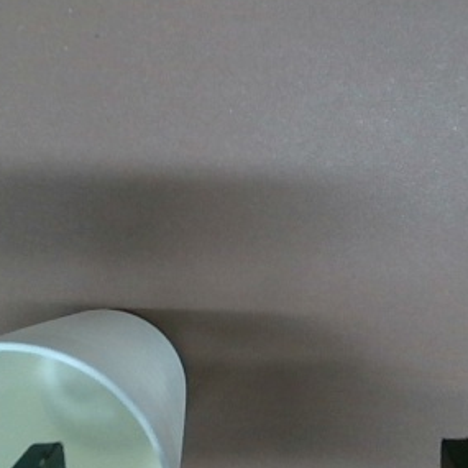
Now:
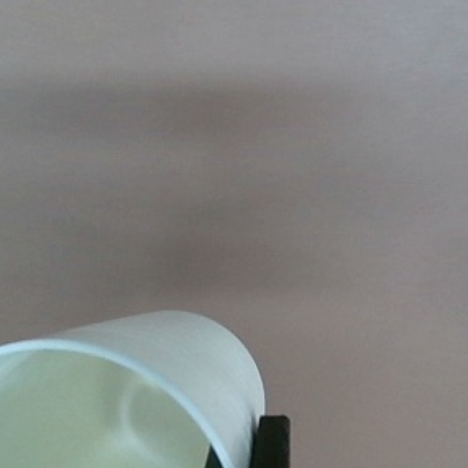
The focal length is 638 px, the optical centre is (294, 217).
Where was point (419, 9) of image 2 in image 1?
[296, 94]
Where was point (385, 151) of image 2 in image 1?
[241, 311]
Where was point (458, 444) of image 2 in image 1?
out of view
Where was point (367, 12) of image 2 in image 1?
[215, 95]
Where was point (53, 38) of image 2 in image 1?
out of view
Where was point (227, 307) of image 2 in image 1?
out of view
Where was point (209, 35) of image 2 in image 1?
out of view
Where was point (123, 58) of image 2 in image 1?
out of view
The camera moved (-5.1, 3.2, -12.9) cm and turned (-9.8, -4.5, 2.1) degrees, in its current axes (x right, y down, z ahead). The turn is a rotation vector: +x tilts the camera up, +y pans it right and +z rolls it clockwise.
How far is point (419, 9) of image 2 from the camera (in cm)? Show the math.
Same point in image 1: (296, 94)
Lens distortion: small
Corrected for the turn = (296, 94) rotated by (9.8, 4.5, -2.1) degrees = (341, -26)
Parallax in x = 341 − 419 = -78 px
Pixels from centre = 341 − 294 = 47 px
Depth = (focal length × move right − pixels from centre × move ahead) ÷ parallax = (638 × (-5.1) − 47 × (-12.9)) ÷ (-78) = (-3253.8 − (-606.3)) ÷ (-78) = -2647.5 ÷ (-78) = 33.9 cm
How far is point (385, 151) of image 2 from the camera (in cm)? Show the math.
Same point in image 1: (241, 311)
Lens distortion: small
Corrected for the turn = (241, 311) rotated by (9.8, 4.5, -2.1) degrees = (293, 202)
Parallax in x = 293 − 385 = -92 px
Pixels from centre = 293 − 294 = -1 px
Depth = (focal length × move right − pixels from centre × move ahead) ÷ parallax = (638 × (-5.1) − (-1) × (-12.9)) ÷ (-92) = (-3253.8 − 12.9) ÷ (-92) = -3266.7 ÷ (-92) = 35.5 cm
